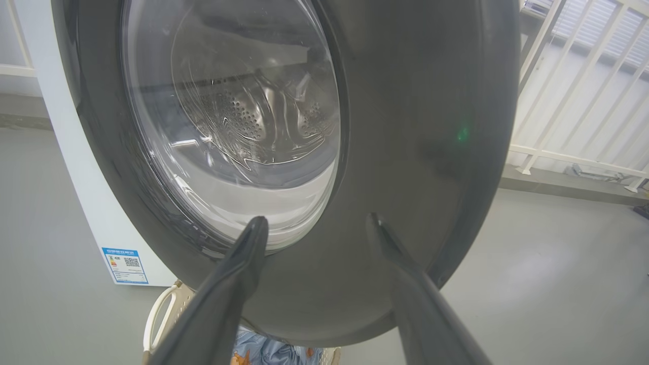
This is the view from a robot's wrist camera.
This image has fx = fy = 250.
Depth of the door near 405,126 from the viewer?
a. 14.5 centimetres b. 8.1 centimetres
a. 14.5 centimetres

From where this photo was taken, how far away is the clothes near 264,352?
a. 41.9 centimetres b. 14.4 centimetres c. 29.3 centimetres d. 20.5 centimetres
a. 41.9 centimetres

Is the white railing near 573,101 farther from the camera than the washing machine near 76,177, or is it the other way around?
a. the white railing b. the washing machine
a. the white railing

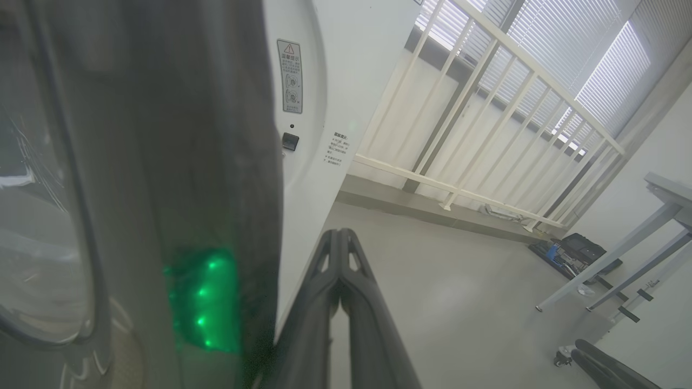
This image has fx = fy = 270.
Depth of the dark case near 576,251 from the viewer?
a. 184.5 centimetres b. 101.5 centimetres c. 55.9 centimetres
a. 184.5 centimetres

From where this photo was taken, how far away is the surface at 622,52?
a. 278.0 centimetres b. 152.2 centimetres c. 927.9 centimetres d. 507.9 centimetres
b. 152.2 centimetres

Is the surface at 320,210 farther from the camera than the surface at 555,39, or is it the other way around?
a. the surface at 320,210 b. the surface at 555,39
b. the surface at 555,39

